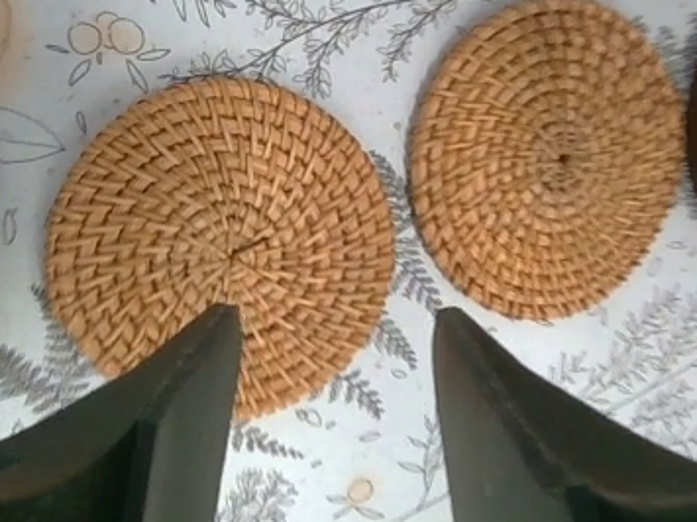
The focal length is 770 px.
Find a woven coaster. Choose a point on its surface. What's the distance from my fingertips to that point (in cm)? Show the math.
Where the fingertips would meet: at (333, 320), depth ≈ 14.9 cm
Woven coaster: at (222, 193), depth ≈ 21.2 cm
Forward = object depth - fingertip depth = 21.2 - 14.9 = 6.3 cm
Right of the fingertips ≈ -3.2 cm
Down from the fingertips ≈ -2.7 cm
Distance = sqrt(forward^2 + right^2 + down^2) = sqrt(6.3^2 + (-3.2)^2 + (-2.7)^2) = 7.6 cm
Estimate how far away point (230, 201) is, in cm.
21.4
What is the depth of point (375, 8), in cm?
22.6
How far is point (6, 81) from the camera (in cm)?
19.3
